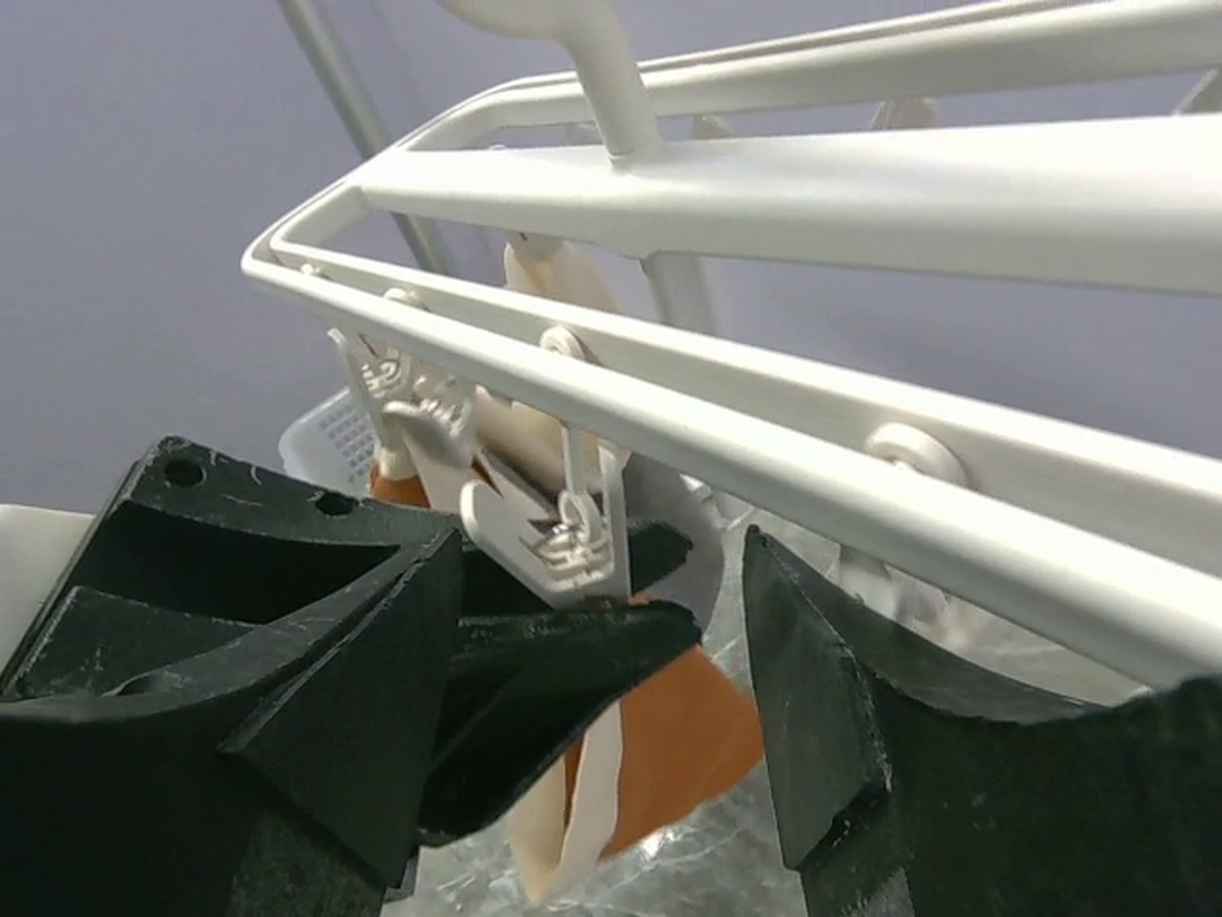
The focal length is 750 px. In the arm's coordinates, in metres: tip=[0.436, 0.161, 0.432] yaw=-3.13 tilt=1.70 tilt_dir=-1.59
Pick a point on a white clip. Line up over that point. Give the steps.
White clip: pixel (569, 562)
Where the gripper would land: (599, 548)
Error right in the image ~ -0.010 m
Error up in the image ~ 0.007 m
Image right, in the arm's axes = (cos(yaw), sin(yaw)) = (cos(-3.13), sin(-3.13)) = (-1.000, -0.012)
Image up, in the arm's axes = (-sin(yaw), cos(yaw)) = (0.012, -1.000)
Move = error right * image right + error up * image up = -0.010 * (-1.000, -0.012) + 0.007 * (0.012, -1.000) = (0.010, -0.007) m
New position = tip + move = (0.436, 0.161) + (0.010, -0.007) = (0.446, 0.154) m
Distance to move = sqrt(0.010**2 + (-0.007)**2) = 0.012 m
Lined up before the move (within 0.02 m)? 0.012 < 0.02, so yes
